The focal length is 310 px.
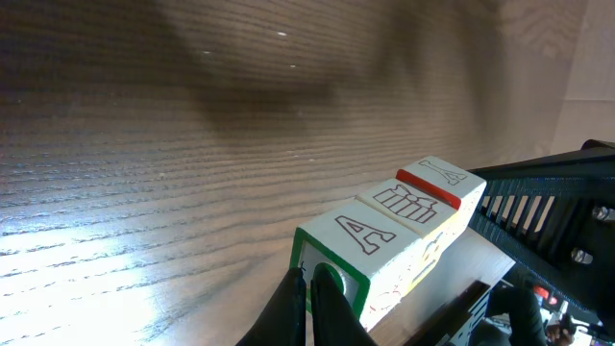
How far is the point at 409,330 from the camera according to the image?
0.381 meters

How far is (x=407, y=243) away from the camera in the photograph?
9.6 cm

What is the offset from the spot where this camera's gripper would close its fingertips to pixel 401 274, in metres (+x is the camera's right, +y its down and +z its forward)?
(0.030, -0.002, 0.003)

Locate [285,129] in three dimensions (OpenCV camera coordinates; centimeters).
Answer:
(-1.4, -2.6, 18.2)

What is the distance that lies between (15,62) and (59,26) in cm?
1.8

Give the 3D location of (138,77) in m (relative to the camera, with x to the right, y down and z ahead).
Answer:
(-0.069, -0.039, 0.126)

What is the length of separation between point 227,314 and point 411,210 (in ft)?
0.428

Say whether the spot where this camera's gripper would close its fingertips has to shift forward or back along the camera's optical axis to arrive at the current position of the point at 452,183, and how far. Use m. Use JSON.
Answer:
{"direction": "forward", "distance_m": 0.035}

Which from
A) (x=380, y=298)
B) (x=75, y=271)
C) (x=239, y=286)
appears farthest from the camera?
(x=239, y=286)

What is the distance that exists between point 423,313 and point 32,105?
1.414 ft

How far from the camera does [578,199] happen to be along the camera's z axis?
13.0 centimetres

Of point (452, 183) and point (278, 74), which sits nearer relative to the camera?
point (452, 183)

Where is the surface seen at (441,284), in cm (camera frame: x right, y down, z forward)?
(18.0, 15.0, 42.2)

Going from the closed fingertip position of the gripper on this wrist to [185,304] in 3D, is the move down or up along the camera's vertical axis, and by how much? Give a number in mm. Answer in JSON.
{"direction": "down", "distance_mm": 35}

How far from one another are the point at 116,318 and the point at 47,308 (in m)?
0.027

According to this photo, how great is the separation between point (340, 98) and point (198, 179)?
108 millimetres

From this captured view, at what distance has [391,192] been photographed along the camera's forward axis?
119 millimetres

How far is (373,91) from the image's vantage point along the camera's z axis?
23.0cm

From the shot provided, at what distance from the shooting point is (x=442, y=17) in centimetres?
27.4

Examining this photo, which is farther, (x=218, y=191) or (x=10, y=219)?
(x=218, y=191)

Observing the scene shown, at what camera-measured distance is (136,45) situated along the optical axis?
12.3 cm

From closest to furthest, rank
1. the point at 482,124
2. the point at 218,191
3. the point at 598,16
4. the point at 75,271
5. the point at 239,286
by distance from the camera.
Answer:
the point at 75,271 → the point at 218,191 → the point at 239,286 → the point at 482,124 → the point at 598,16

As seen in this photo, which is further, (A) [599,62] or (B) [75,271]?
(A) [599,62]

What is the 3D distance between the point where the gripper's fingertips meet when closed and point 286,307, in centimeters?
2.8

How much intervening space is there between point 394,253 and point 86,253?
0.121 metres

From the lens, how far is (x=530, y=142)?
583mm

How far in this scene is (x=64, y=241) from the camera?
120 mm
